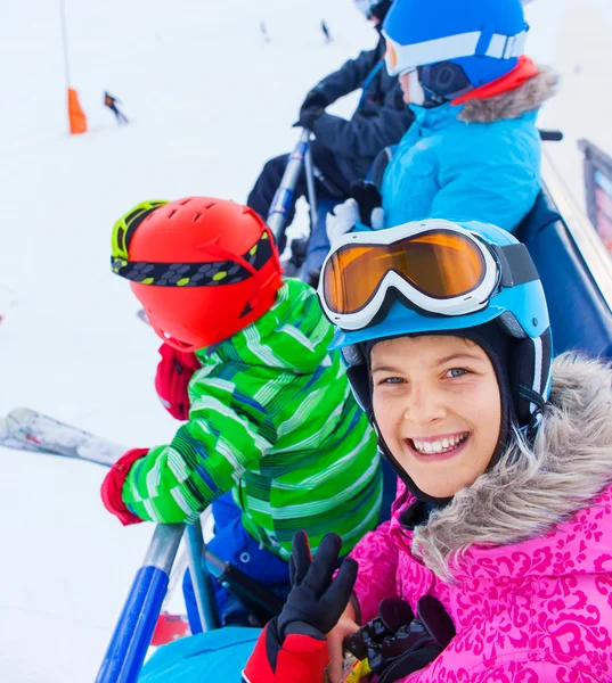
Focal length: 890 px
**Question:** Before I do anything, I need to know how wide the red helmet seen at (198, 268) is. Answer in centimeters. A rough figure will do. Format: JSON
**Answer:** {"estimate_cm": 21}

**Question:** Looking at the blue ski helmet seen at (499, 307), how wide is it? Answer in centimeters. A rough figure will do. Format: JSON
**Answer:** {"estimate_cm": 23}

**Question:** What width must the gripper clear to close on the black glove seen at (402, 638)? Answer in centimeters. A rough figure will do. Format: JSON
**Answer:** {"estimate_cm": 11}

**Question:** The orange goggle lens seen at (410, 262) length? Answer in centimeters. A rough figure will do. Format: JSON
**Answer:** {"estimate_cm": 18}

